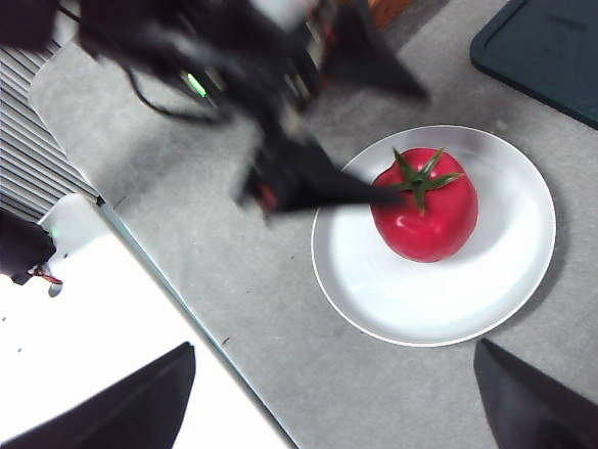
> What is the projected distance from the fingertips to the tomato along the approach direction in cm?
Along where the gripper points, the separation between its tips and the tomato is 19.5 centimetres.
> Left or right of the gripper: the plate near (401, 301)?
With the gripper as reference, the plate sits to the right.
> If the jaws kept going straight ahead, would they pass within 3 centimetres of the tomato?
no
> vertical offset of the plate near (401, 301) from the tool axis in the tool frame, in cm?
The up/down offset of the plate near (401, 301) from the tool axis, in the gripper's frame, is 9.8 centimetres down.
